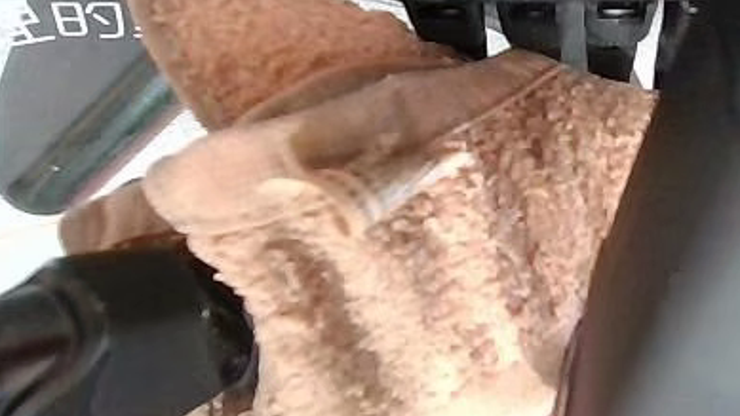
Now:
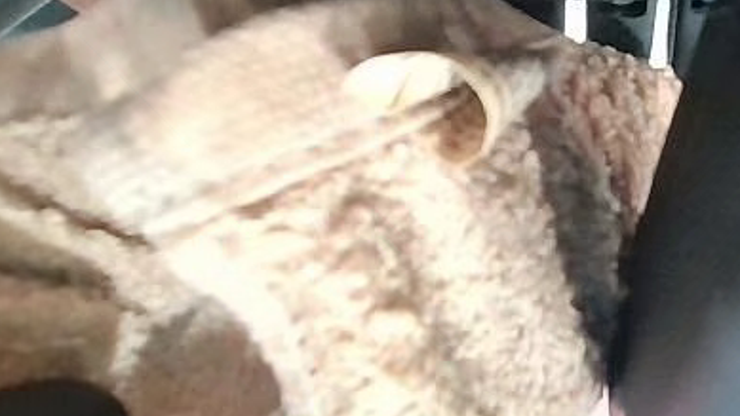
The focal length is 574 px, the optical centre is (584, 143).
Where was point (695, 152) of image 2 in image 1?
on the gripper
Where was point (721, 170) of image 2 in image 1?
on the gripper
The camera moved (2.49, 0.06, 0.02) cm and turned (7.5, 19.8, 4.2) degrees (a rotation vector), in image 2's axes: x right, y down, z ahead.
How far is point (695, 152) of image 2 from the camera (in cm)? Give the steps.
Same point in image 1: it moves with the camera, so can't triangulate
Estimated depth ≈ 6.9 cm
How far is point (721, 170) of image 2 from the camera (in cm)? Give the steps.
Same point in image 1: it moves with the camera, so can't triangulate
Estimated depth ≈ 6.6 cm
